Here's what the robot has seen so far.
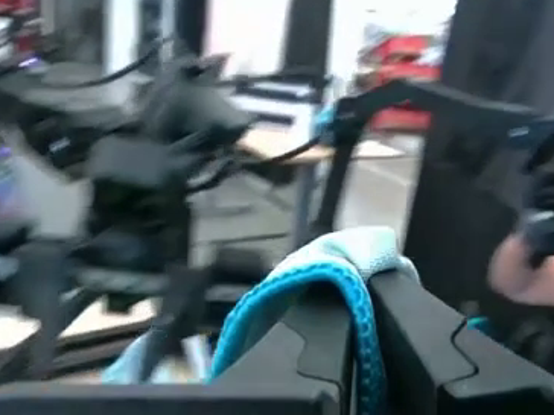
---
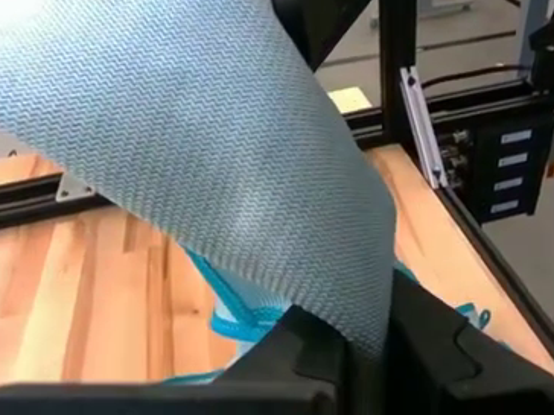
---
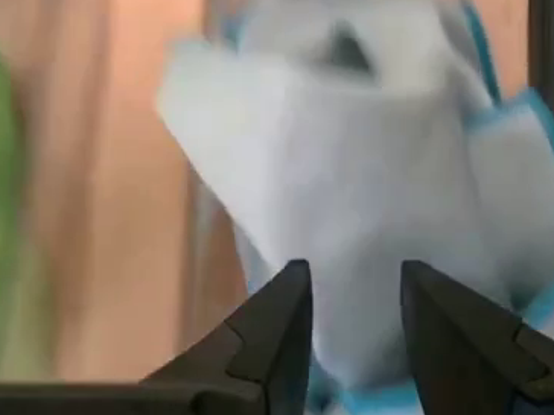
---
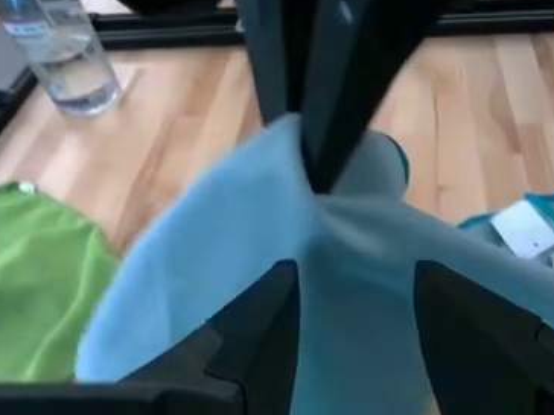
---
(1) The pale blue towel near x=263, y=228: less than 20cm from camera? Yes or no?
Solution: Yes
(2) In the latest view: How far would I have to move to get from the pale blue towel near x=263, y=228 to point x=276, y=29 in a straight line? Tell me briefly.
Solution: Roughly 5.0cm in a straight line.
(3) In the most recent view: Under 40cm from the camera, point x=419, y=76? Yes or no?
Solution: No
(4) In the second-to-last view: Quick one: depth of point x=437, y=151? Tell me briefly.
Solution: Around 13.7cm.
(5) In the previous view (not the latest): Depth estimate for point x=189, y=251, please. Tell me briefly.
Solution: Somewhere near 25.2cm.
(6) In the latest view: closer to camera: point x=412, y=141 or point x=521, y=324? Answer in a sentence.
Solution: It looks like point x=521, y=324 is nearer.
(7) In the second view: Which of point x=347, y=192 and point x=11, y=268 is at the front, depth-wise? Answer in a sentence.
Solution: Point x=347, y=192 is nearer the lens.
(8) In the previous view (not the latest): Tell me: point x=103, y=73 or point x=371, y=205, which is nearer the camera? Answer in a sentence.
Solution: The nearer one is point x=371, y=205.
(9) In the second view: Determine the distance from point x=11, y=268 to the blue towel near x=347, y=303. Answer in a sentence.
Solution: My estimate is 58.0cm.
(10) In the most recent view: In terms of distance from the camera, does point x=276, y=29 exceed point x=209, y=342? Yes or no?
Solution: Yes
